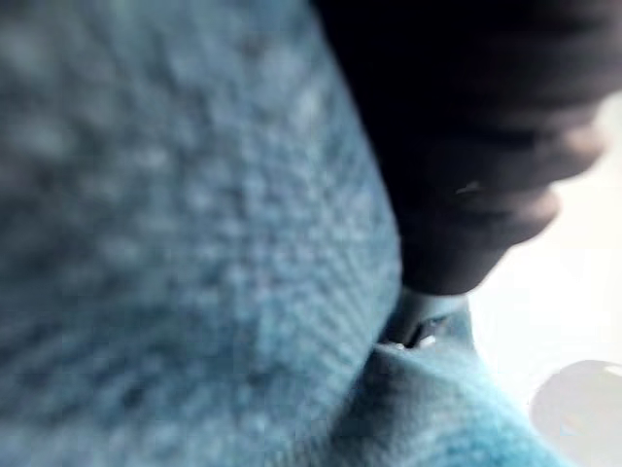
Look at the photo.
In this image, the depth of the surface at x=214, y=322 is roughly 38 millimetres.
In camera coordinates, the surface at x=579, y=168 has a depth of 65 millimetres.
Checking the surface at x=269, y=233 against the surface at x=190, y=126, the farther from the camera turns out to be the surface at x=269, y=233.
